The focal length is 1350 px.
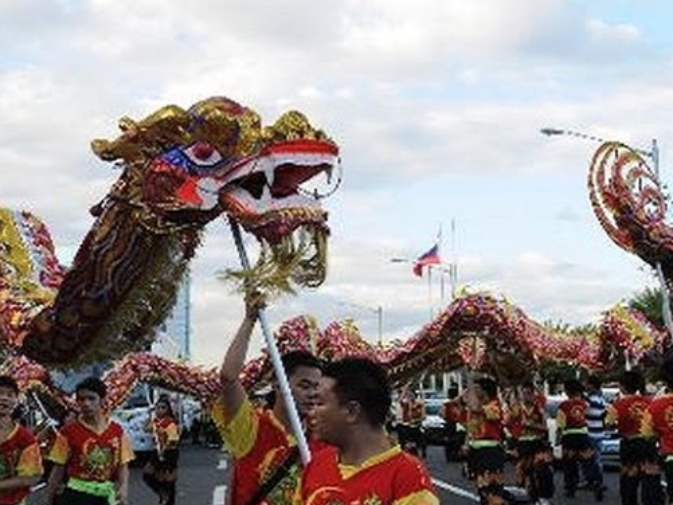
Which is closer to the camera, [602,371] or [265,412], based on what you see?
[265,412]

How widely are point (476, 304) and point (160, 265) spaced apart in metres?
11.8

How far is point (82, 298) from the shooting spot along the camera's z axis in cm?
696

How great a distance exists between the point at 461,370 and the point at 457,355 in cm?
223

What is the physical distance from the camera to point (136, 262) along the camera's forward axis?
663cm

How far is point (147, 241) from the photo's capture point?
650 centimetres

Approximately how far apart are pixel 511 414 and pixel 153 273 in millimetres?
11500

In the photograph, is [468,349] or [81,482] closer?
[81,482]

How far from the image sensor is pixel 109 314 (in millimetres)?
6990

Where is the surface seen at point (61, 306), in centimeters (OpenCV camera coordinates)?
(-146, 29, 715)

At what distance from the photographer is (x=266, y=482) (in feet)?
18.3

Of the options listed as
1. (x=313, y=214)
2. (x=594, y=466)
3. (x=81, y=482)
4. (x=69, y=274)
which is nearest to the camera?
(x=313, y=214)

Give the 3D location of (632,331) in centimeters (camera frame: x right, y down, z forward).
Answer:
(429, 114, 1966)

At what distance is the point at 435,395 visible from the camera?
154 ft

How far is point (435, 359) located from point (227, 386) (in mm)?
15185

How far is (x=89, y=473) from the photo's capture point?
9.10 m

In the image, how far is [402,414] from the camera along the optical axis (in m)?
28.6

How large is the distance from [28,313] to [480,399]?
21.6 ft

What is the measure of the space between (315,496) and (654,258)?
8.81 metres

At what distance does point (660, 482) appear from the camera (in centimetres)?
1554

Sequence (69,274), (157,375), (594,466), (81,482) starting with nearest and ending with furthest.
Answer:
(69,274) → (81,482) → (594,466) → (157,375)

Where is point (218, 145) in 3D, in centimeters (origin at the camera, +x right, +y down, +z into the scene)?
(-53, -48, 604)

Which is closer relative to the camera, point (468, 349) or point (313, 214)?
point (313, 214)
